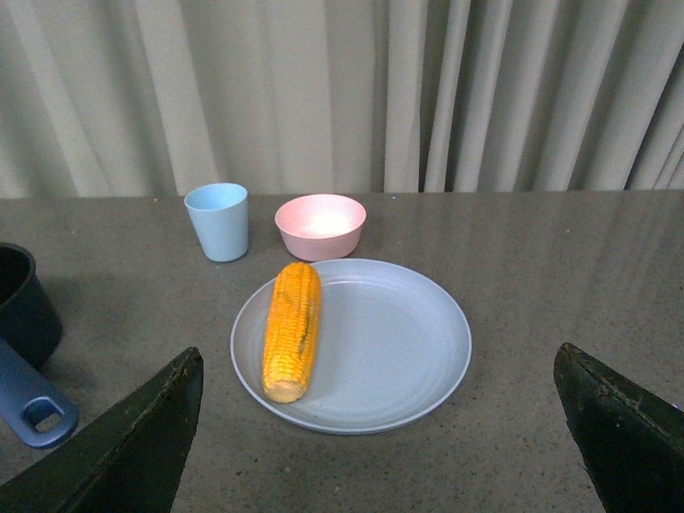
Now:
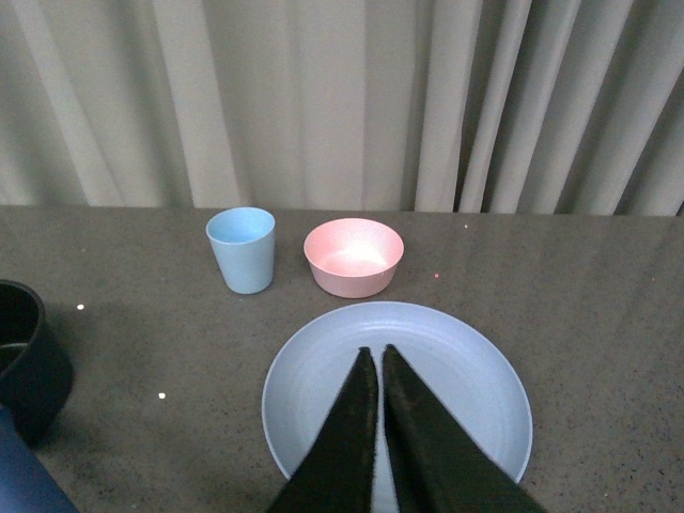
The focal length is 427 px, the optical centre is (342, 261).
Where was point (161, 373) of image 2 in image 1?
[143, 326]
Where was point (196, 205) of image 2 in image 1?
[179, 193]
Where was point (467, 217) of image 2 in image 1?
[431, 196]
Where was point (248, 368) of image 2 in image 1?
[222, 319]
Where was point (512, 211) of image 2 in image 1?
[473, 189]
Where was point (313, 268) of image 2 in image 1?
[283, 235]
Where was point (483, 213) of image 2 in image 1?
[447, 192]
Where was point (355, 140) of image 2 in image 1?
[323, 126]
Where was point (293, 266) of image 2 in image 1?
[267, 239]
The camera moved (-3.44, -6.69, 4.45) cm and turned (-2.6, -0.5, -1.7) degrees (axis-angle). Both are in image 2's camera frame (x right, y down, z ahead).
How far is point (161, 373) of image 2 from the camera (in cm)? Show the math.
Match in image 1: (143, 326)
Lens distortion: small
Corrected for the turn = (143, 326) rotated by (2.6, 0.5, 1.7) degrees = (147, 300)
Parallax in y = 300 − 373 = -73 px
Pixels from centre = 300 − 261 = 39 px
Depth = (focal length × move down − pixels from centre × move ahead) ÷ parallax = (427 × (-6.69) − 39 × 4.45) ÷ (-73) = (-2856.63 − 173.55) ÷ (-73) = -3030.18 ÷ (-73) = 41.5 cm
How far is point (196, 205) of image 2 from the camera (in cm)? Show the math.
Match in image 1: (179, 193)
Lens distortion: small
Corrected for the turn = (179, 193) rotated by (2.6, 0.5, 1.7) degrees = (184, 168)
Parallax in y = 168 − 205 = -37 px
Pixels from centre = 168 − 261 = -93 px
Depth = (focal length × move down − pixels from centre × move ahead) ÷ parallax = (427 × (-6.69) − (-93) × 4.45) ÷ (-37) = (-2856.63 − (-413.85)) ÷ (-37) = -2442.78 ÷ (-37) = 66.0 cm
